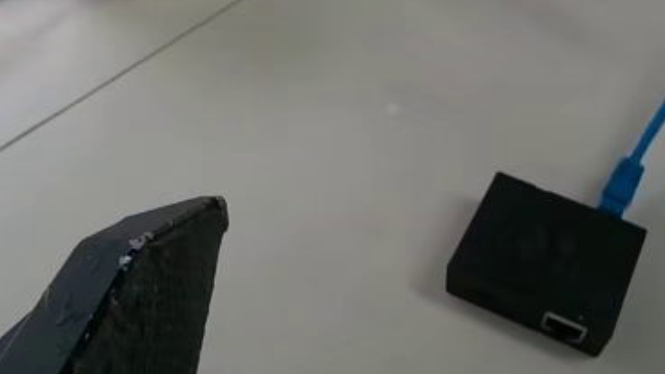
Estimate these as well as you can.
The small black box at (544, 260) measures 2 in across.
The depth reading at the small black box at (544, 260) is 9 in.
